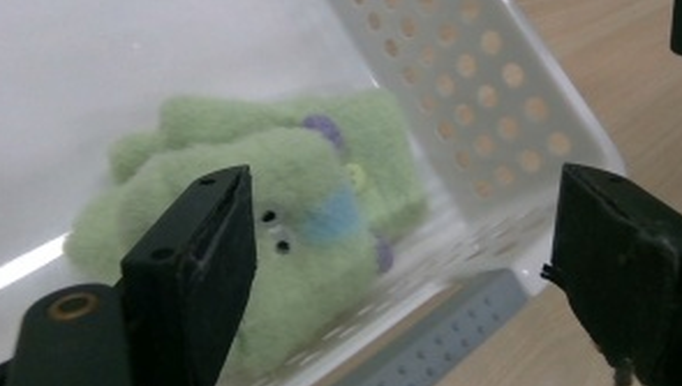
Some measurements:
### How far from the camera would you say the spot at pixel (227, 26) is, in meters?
About 0.226 m.

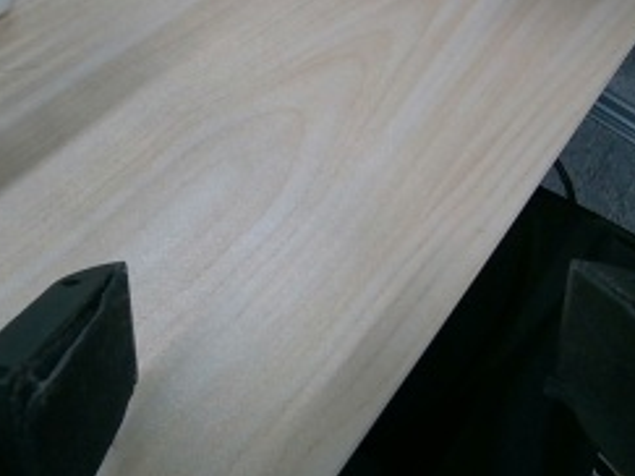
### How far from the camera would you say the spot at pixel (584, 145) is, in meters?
About 1.130 m.

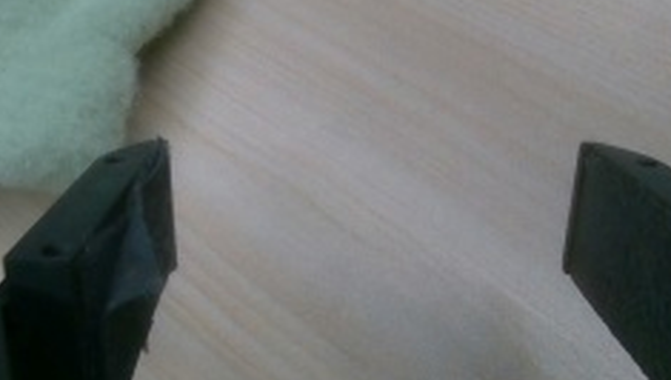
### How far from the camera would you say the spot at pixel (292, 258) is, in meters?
About 0.139 m.

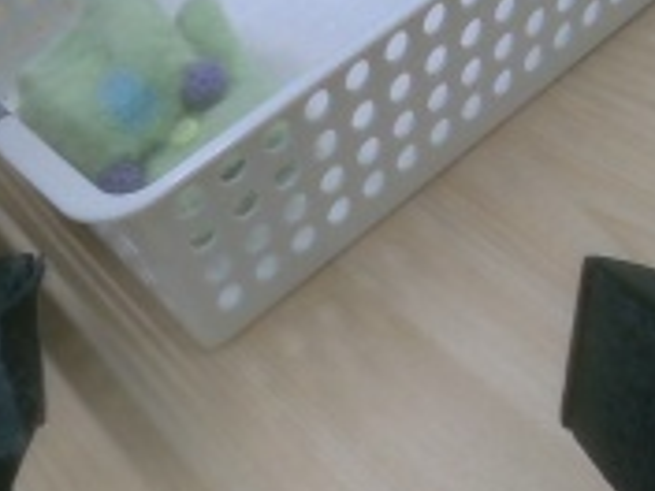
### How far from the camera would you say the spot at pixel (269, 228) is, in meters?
About 0.239 m.

